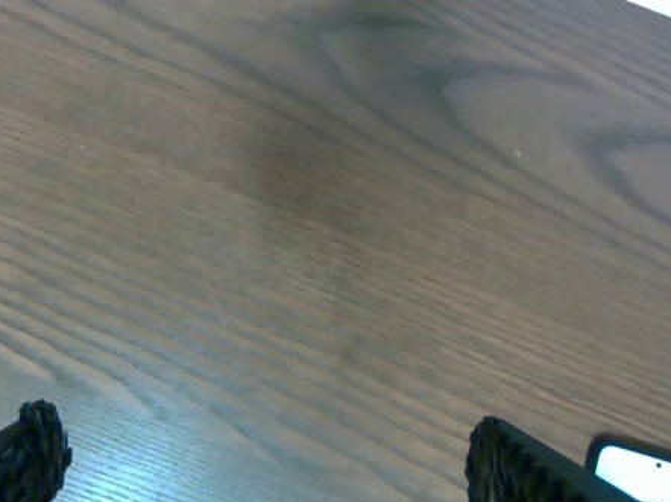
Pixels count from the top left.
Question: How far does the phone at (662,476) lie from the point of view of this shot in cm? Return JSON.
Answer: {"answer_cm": 28.6}

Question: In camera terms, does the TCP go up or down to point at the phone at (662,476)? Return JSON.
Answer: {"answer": "down"}

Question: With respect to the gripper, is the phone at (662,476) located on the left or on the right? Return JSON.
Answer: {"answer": "right"}

